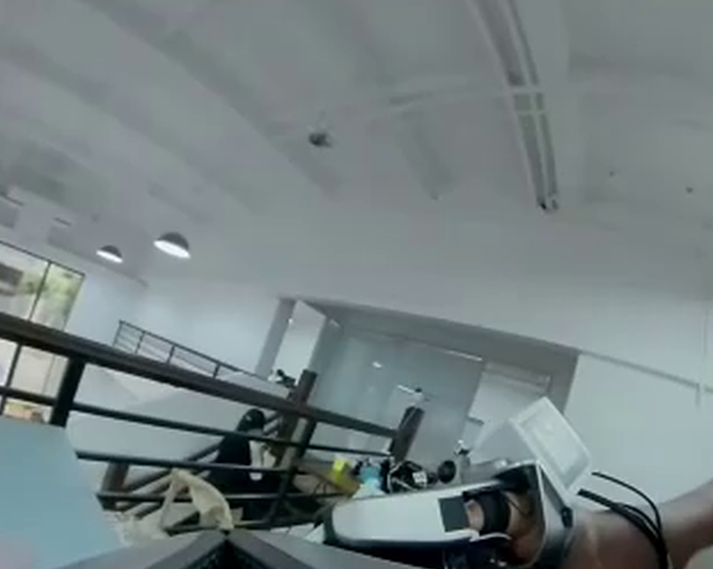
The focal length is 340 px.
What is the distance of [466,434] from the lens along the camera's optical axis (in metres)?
5.087

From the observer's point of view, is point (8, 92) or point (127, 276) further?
point (127, 276)

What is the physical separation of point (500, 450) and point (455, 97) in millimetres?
3482

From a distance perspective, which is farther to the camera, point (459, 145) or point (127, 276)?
point (127, 276)

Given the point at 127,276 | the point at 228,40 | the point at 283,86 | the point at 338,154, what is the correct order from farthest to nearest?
the point at 127,276 > the point at 338,154 > the point at 283,86 > the point at 228,40

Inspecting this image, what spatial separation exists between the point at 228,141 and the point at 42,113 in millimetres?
2642

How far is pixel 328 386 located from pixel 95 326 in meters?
4.807

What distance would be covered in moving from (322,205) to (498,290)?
268.2cm

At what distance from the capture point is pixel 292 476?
1863 mm

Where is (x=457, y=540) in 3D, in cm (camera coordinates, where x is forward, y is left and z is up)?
(17.1, -6.7, -13.6)

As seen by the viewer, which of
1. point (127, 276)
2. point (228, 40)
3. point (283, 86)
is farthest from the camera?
point (127, 276)

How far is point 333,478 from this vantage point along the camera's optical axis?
1.779 metres

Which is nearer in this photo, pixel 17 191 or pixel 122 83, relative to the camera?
pixel 122 83

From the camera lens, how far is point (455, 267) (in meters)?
3.984

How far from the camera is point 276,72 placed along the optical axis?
318.1 cm

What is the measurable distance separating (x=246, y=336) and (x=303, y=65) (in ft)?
12.256

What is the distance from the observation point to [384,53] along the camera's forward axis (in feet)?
9.481

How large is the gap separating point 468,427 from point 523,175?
11.299ft

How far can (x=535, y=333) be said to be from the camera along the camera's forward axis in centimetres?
334.3

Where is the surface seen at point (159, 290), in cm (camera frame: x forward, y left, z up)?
(643.7, 400.0, 0.9)

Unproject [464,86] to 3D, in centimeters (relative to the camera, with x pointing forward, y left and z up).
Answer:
(304.8, -99.4, 168.7)

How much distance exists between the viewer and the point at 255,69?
3157 mm

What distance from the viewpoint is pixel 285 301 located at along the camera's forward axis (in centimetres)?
520.5
